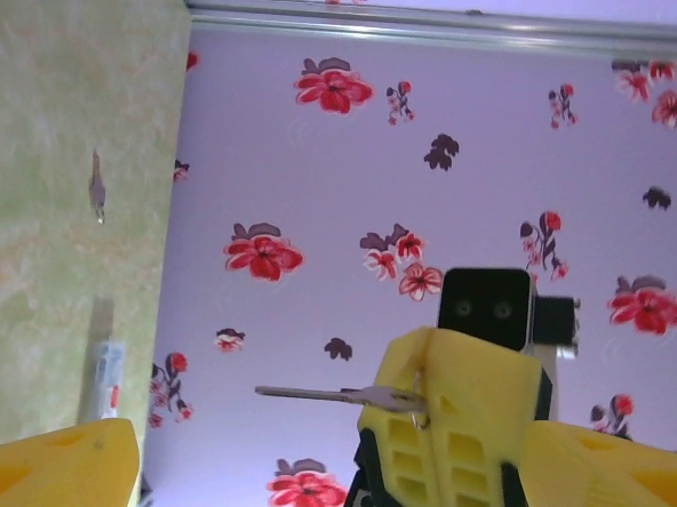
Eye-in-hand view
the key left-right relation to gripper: right
